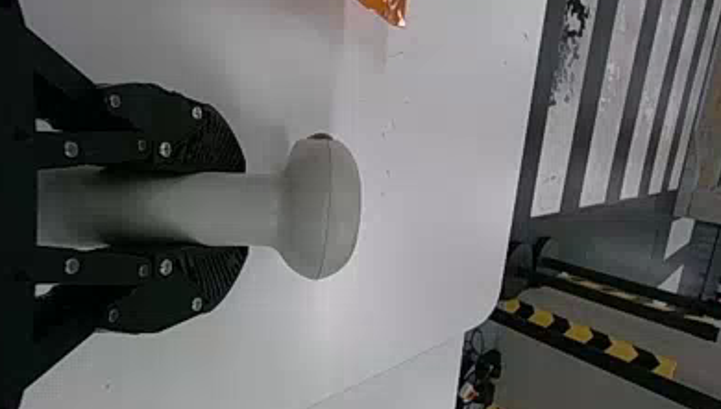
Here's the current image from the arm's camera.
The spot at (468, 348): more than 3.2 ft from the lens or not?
Yes.
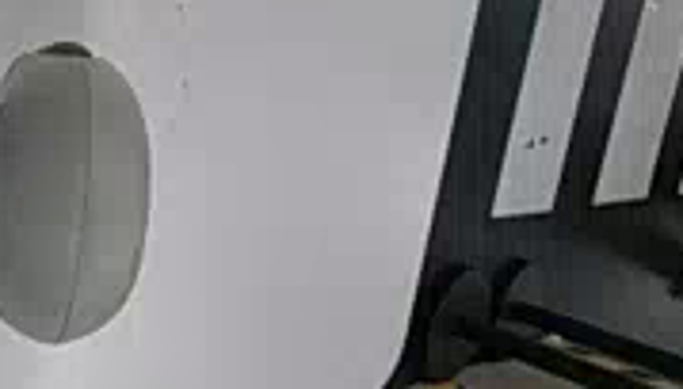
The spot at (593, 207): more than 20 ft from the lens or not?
No.
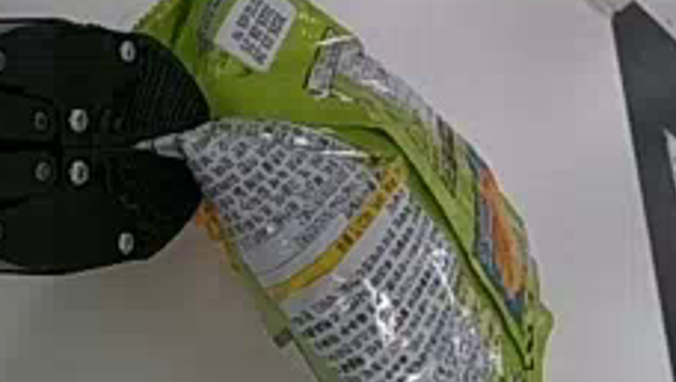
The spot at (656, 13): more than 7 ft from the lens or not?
Yes.
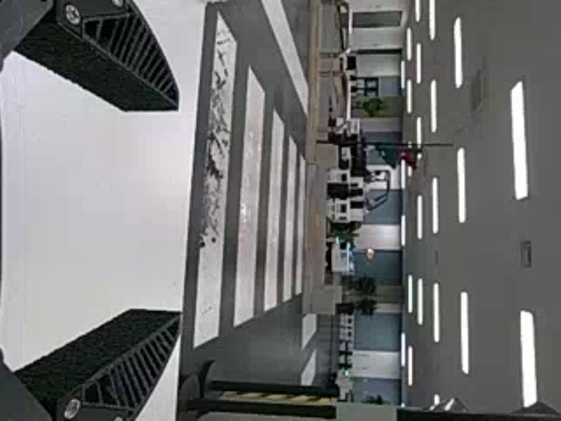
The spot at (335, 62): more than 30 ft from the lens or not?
No.
